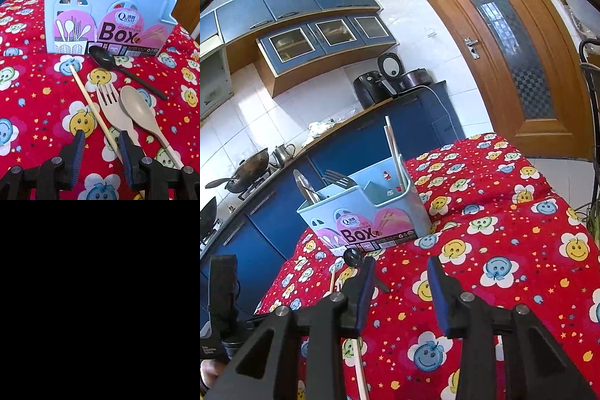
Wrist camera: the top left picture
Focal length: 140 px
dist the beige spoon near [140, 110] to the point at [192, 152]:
0.09 meters.
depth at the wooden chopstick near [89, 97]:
0.14 meters.
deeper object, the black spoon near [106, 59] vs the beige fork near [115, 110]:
The black spoon.
